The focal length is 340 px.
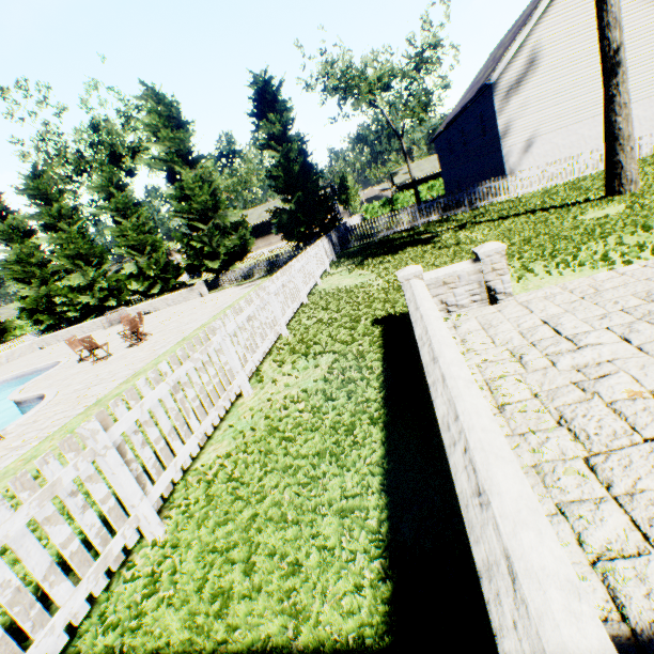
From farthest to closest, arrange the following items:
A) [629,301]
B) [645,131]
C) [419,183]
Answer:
[419,183] → [645,131] → [629,301]

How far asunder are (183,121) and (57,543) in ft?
88.6

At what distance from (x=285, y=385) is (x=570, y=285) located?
4995 mm

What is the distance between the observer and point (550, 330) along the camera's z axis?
451 centimetres

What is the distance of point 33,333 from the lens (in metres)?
29.9

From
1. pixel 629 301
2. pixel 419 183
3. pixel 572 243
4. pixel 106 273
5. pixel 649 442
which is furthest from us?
pixel 419 183

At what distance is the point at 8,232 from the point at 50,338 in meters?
8.68

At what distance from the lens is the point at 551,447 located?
284 centimetres

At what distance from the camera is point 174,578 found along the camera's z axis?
9.79 ft

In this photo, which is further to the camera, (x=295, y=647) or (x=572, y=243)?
(x=572, y=243)

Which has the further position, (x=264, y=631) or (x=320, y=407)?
(x=320, y=407)

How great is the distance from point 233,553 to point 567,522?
2.56 metres

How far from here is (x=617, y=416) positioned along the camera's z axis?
290 cm

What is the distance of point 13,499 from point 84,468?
12.2 feet

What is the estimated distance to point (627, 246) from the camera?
6.33 meters

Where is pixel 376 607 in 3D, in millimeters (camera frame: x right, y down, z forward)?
(320, 1785, 2206)

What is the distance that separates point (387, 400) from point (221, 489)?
7.14 feet

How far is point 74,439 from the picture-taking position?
9.91 ft

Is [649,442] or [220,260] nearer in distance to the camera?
[649,442]

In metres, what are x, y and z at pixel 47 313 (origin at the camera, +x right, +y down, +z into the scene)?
(-22.67, -1.12, 28.10)

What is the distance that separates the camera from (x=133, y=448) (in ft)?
17.8

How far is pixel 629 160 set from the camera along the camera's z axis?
9934 millimetres

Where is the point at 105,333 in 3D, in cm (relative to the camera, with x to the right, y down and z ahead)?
(-1398, 41, 2182)
